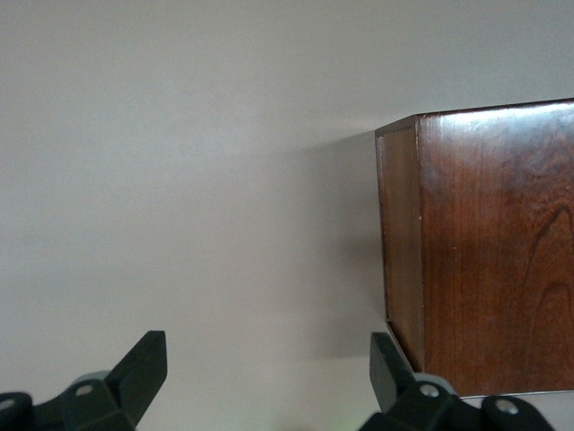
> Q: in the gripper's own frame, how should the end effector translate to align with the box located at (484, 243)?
right by 23 cm / up by 2 cm
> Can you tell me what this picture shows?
A glossy brown box-shaped object stands out against a plain pale background, with two black gripper fingers reaching in from the bottom.
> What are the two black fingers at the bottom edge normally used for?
gripping and picking things up
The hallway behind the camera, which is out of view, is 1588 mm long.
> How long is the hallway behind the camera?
1588 mm
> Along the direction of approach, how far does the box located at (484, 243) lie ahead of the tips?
approx. 23 cm
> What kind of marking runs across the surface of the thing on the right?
wood grain
